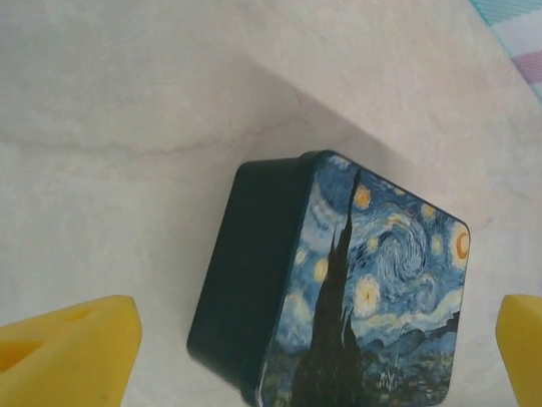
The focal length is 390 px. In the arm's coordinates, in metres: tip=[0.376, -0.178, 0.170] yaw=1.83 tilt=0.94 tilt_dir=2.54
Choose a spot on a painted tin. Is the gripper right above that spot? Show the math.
Painted tin: at (331, 301)
Spot straight below the gripper: (103, 261)
Error right in the picture ≈ 0.083 m
Error up in the picture ≈ -0.022 m
Picture right, in the arm's axes = (cos(yaw), sin(yaw)) = (cos(1.83), sin(1.83)) = (-0.256, 0.967)
Picture up, in the arm's axes = (-sin(yaw), cos(yaw)) = (-0.967, -0.256)
Move = error right * picture right + error up * picture up = 0.083 * (-0.256, 0.967) + (-0.022) * (-0.967, -0.256) = (0.000, 0.086) m
New position = tip + move = (0.376, -0.178) + (0.000, 0.086) = (0.376, -0.092) m
Distance to move = sqrt(0.000^2 + 0.086^2) = 0.086 m
Lined up (within 0.02 m)? 0.086 >= 0.02, so no
